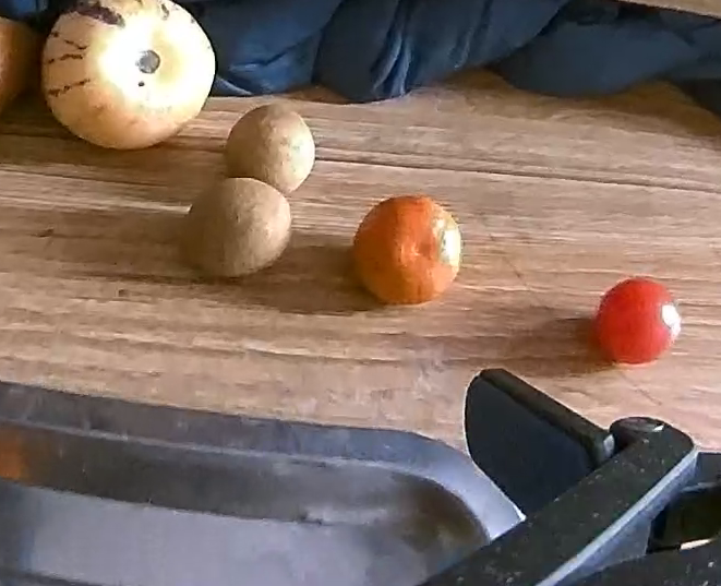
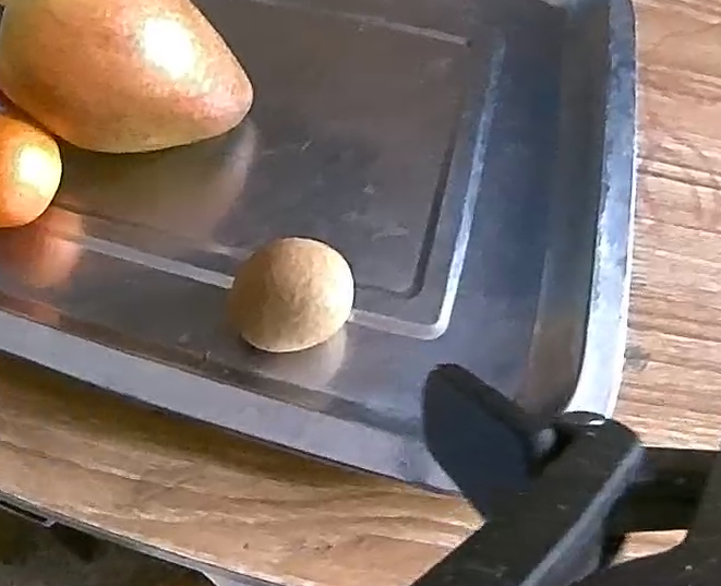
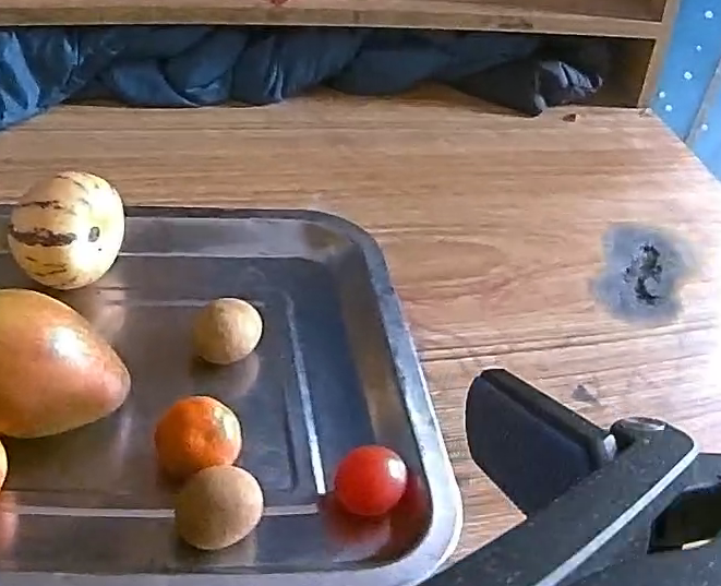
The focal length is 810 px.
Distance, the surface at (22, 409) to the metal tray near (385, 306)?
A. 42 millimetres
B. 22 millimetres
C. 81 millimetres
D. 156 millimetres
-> D
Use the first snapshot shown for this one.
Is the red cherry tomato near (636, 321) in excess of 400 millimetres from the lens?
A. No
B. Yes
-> A
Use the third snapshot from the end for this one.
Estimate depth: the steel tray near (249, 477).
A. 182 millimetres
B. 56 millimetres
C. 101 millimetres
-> A
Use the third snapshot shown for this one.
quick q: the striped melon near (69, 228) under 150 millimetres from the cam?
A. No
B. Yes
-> A
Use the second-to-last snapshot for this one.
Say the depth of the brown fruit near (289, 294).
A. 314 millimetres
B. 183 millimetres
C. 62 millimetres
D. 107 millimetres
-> B
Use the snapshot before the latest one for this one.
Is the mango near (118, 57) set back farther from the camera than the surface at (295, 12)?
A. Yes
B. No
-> B
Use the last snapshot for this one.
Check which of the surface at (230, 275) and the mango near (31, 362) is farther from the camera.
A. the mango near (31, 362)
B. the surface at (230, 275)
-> B
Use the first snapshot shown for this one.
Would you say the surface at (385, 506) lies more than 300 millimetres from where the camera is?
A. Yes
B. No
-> B
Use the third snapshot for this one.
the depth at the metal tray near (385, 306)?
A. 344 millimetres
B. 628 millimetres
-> A
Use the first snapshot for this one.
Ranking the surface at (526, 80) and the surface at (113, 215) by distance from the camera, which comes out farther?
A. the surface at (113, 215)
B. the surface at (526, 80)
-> B
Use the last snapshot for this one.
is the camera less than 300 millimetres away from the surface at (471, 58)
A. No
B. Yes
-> A
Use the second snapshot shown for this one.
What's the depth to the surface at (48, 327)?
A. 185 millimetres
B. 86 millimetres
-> A
